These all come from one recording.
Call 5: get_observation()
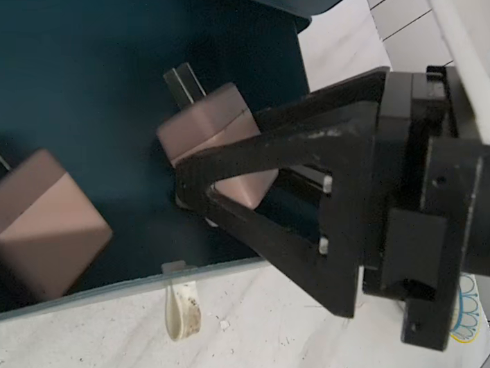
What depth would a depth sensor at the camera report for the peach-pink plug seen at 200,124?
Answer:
About 0.195 m.
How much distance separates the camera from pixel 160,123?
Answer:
Roughly 0.235 m from the viewpoint.
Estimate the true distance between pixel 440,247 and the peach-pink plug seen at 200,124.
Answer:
My estimate is 0.102 m.
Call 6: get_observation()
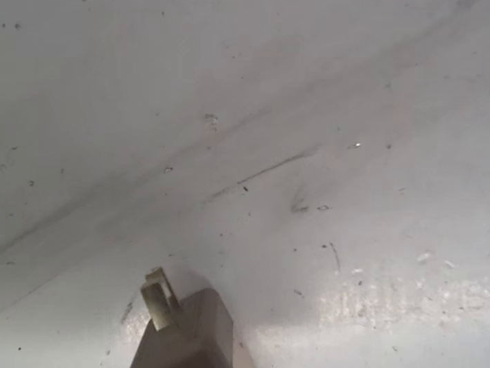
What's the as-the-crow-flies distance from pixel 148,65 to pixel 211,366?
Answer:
About 0.086 m apart.
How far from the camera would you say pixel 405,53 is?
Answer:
Roughly 0.150 m.
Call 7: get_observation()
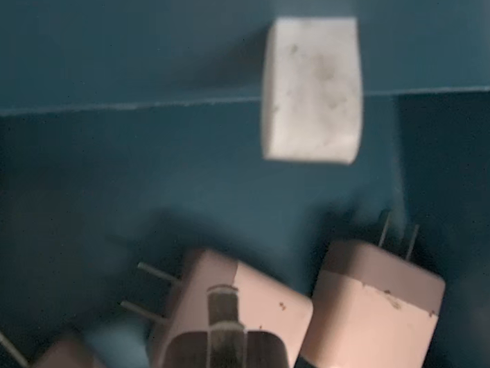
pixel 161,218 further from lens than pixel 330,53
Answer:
yes
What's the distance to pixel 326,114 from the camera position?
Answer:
That's 0.071 m.
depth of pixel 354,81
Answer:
Estimated at 0.073 m.
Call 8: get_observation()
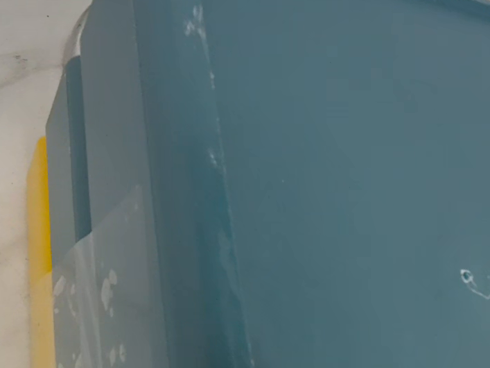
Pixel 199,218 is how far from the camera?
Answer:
I'd estimate 0.091 m.
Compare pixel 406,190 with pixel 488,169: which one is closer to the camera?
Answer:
Should be pixel 406,190.
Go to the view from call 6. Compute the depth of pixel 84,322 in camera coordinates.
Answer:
That's 0.159 m.
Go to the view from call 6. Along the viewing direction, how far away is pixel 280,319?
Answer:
It's 0.162 m away.
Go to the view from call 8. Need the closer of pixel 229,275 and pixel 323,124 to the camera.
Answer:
Pixel 229,275, it seems.
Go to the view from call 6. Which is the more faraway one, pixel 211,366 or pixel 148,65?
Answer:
Pixel 148,65.
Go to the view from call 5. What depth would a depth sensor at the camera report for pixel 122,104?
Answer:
It's 0.224 m away.
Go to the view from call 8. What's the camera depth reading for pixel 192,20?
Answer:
0.110 m.
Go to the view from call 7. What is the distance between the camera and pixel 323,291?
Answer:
0.185 m from the camera.
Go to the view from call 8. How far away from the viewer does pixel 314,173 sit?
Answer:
Somewhere near 0.123 m.
